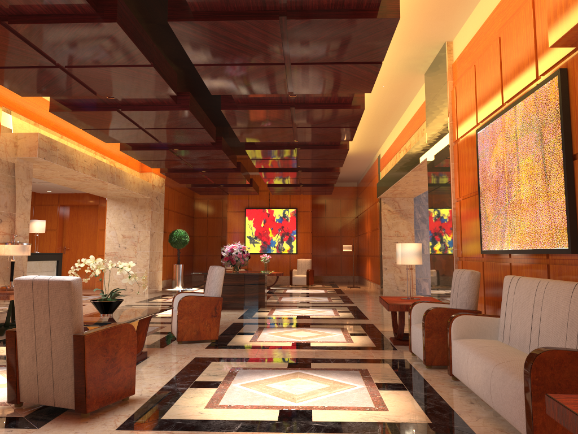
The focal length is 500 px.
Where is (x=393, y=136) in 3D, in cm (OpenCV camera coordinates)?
(256, -148, 1222)

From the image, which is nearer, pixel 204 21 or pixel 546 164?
pixel 546 164

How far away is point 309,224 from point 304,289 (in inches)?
129

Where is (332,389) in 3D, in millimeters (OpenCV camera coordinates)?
(363, 1611, 4199)

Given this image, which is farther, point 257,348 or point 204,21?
point 257,348

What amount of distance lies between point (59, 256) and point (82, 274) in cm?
332

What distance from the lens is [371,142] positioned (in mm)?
13694

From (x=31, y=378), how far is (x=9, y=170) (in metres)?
5.68

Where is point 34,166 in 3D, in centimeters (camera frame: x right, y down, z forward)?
(-476, -56, 934)

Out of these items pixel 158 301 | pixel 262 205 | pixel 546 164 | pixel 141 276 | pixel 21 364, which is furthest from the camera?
pixel 262 205

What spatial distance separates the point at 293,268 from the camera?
18791mm

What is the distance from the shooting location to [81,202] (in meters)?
15.9

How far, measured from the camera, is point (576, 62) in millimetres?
3806

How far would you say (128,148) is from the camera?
10.5 meters

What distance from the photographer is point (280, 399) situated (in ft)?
12.8

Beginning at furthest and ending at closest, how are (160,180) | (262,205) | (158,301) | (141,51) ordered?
(262,205), (160,180), (158,301), (141,51)

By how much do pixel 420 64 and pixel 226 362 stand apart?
5559 mm

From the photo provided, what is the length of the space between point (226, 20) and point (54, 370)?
3.26m

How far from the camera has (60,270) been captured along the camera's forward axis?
12.9m

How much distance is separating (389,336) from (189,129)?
4.75 meters

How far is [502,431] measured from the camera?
10.5 ft

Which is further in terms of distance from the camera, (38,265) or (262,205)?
(262,205)

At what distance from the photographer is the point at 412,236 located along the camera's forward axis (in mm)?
14101
